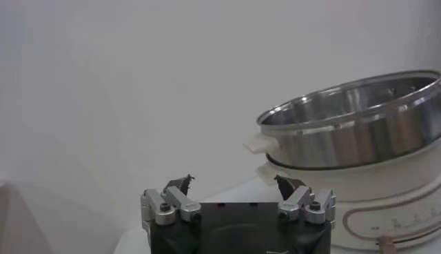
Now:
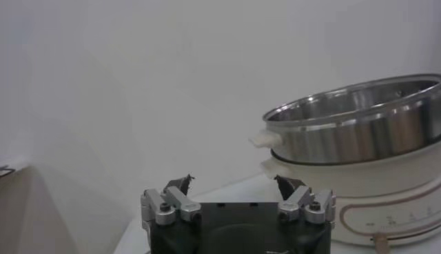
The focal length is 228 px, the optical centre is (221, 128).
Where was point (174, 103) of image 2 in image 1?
[164, 109]
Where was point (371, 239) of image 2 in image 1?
[376, 243]
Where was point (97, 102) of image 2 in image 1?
[83, 111]
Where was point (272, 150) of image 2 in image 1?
[268, 155]
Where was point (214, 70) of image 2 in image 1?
[204, 74]
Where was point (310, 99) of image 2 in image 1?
[303, 99]
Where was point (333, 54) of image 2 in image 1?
[323, 53]
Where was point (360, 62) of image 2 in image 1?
[349, 60]
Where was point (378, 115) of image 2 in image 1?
[377, 116]
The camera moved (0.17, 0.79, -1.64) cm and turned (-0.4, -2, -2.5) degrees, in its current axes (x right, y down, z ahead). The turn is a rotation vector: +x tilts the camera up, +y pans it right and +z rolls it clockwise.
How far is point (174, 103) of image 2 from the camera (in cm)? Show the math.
In image 1: (164, 109)
Lens distortion: small
Without the rotation = (164, 109) rotated by (0.4, 2, 2.5) degrees = (173, 105)
Disparity in y = 105 - 103 = 2 px, too small to triangulate
Estimated depth ≈ 66.5 cm
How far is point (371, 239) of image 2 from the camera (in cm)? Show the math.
In image 1: (376, 243)
Lens distortion: small
Without the rotation = (376, 243) rotated by (0.4, 2, 2.5) degrees = (382, 251)
Disparity in y = 251 - 239 = 12 px
Pixels from centre = 251 - 128 = 123 px
Depth = (focal length · move down - pixels from centre · move ahead) / disparity = (228 · 0.79 - 123 · (-1.64)) / 12 = (180.12 - (-201.72)) / 12 = 381.84 / 12 = 31.8 cm
